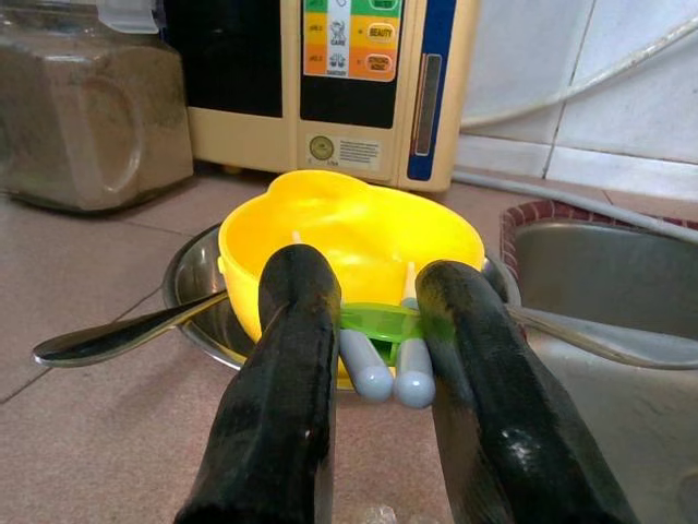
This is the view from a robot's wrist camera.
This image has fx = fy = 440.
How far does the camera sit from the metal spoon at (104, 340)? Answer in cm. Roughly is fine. 15 cm
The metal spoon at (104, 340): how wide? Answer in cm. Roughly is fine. 1 cm
